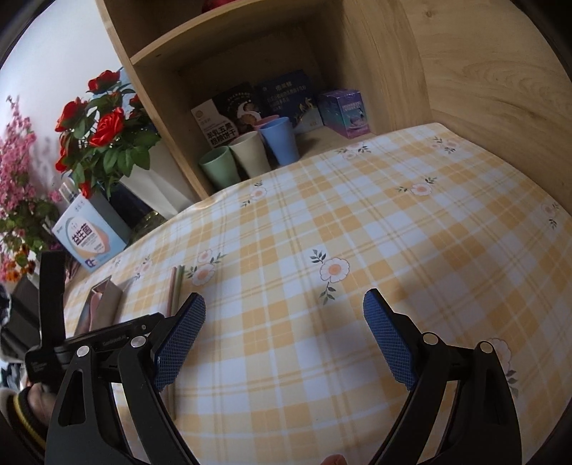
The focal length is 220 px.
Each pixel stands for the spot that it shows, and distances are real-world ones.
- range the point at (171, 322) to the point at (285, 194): 0.303 m.
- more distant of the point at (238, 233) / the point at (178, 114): The point at (178, 114).
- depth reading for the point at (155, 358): 0.064 m.
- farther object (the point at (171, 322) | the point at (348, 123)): The point at (348, 123).
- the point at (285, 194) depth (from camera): 0.361 m.
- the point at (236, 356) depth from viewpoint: 0.183 m.
